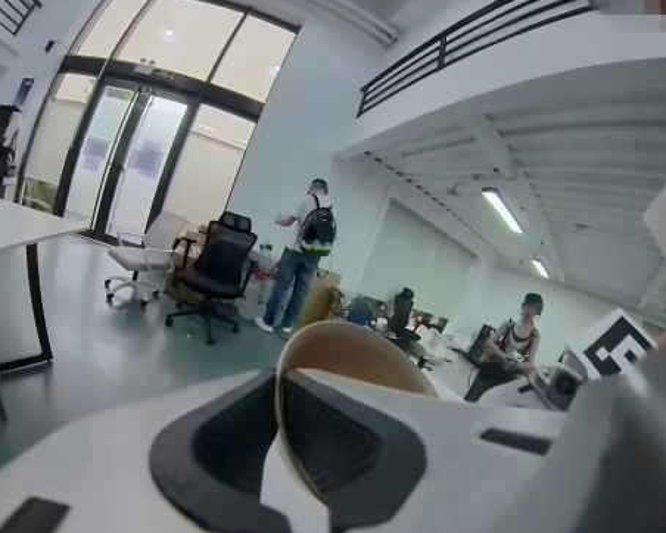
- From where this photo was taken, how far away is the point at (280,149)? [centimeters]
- approx. 277.3 centimeters
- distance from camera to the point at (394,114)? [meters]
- approx. 2.040 meters
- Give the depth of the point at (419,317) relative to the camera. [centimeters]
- approx. 501.9 centimeters
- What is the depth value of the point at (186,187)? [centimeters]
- approx. 249.1 centimeters
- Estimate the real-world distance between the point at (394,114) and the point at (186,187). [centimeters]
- approx. 272.8 centimeters
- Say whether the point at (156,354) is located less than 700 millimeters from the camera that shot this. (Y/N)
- N
